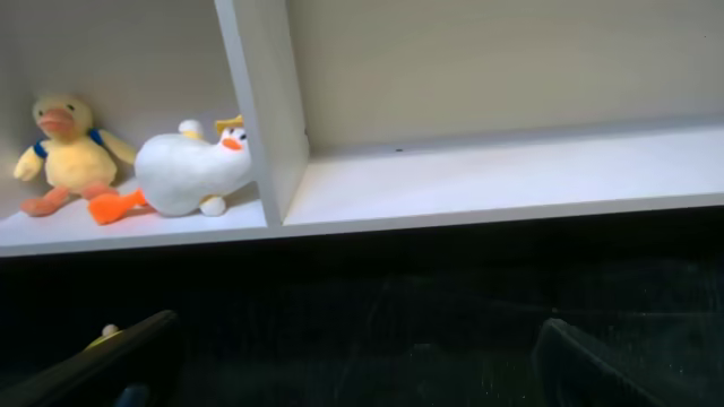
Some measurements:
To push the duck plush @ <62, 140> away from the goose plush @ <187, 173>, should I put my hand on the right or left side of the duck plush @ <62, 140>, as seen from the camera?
right
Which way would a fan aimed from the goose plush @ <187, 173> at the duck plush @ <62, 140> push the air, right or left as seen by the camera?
left
